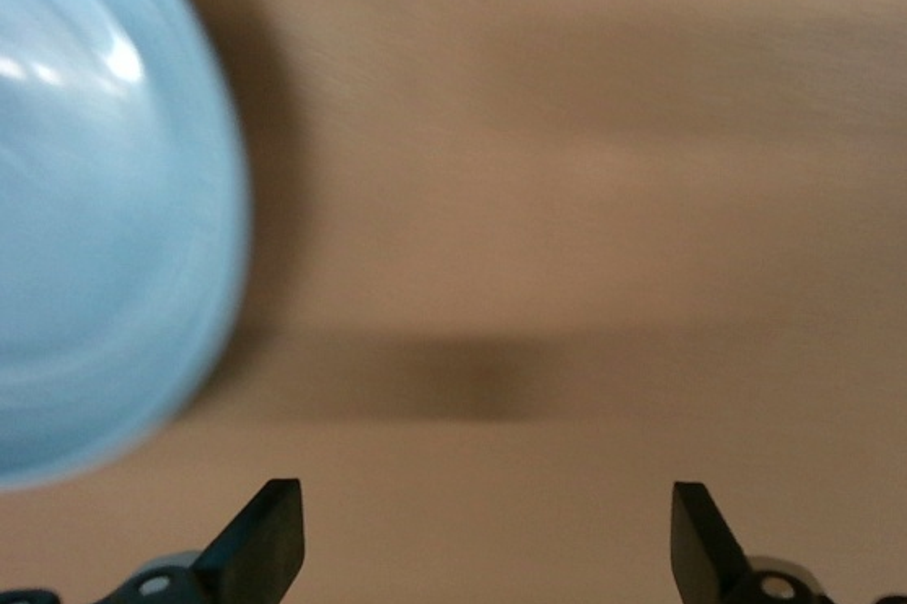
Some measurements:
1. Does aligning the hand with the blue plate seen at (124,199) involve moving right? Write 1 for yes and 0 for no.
0
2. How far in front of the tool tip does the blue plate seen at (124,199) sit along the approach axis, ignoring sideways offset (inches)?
1.1
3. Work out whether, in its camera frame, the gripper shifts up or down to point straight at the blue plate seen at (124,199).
up
